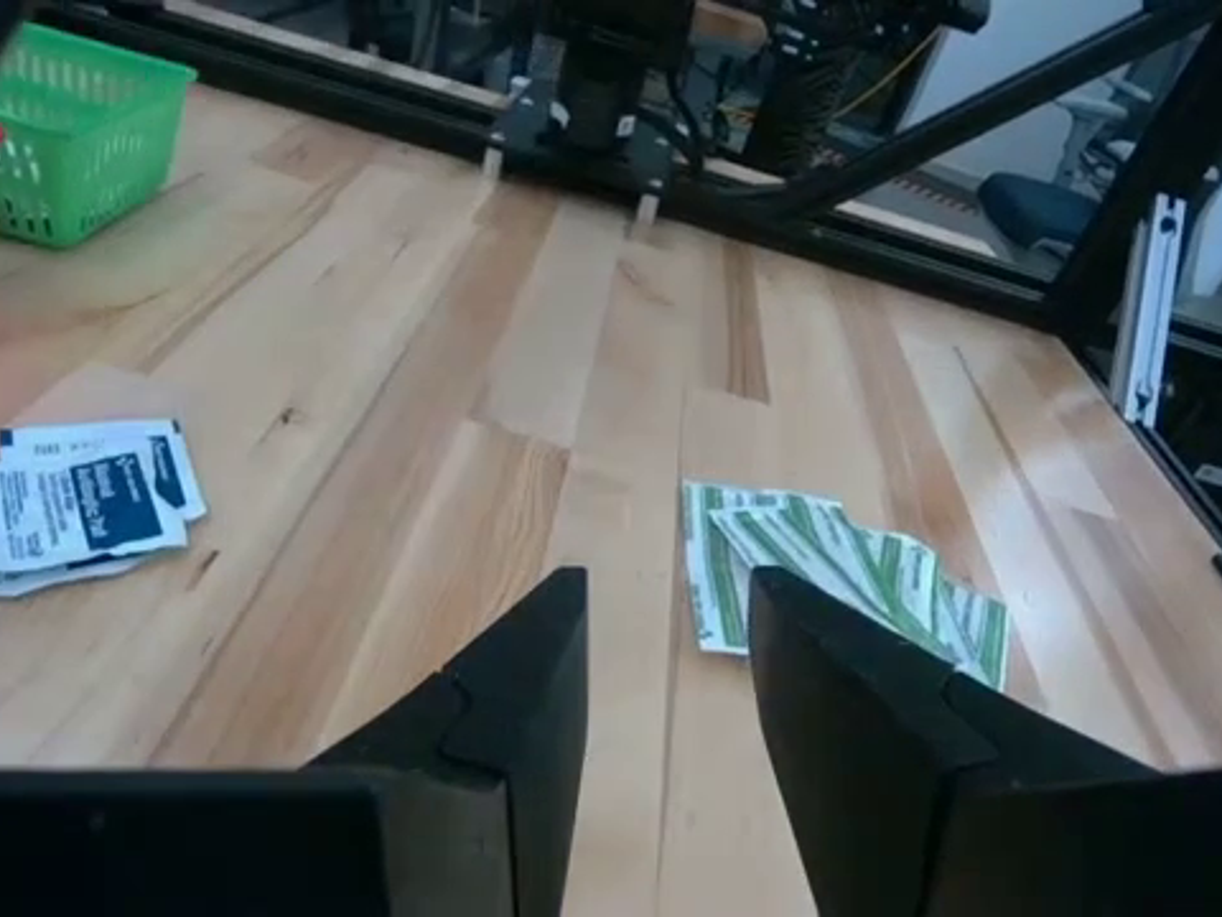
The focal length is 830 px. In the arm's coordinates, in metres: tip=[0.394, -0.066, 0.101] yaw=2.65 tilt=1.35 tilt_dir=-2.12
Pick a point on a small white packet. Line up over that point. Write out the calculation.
Small white packet: at (70, 510)
Going straight down, the gripper lands: below the picture
Offset right in the picture ≈ -0.143 m
Offset up in the picture ≈ 0.107 m
Picture right, in the arm's axes = (cos(yaw), sin(yaw)) = (cos(2.65), sin(2.65)) = (-0.882, 0.472)
Picture up, in the arm's axes = (-sin(yaw), cos(yaw)) = (-0.472, -0.882)
Move = offset right × picture right + offset up × picture up = -0.143 × (-0.882, 0.472) + 0.107 × (-0.472, -0.882) = (0.076, -0.162) m
New position = tip + move = (0.394, -0.066) + (0.076, -0.162) = (0.470, -0.228) m
Length of the move = √(0.076² + (-0.162)²) = 0.179 m
Already lined up (within 0.02 m)? 0.179 ≥ 0.02, so no
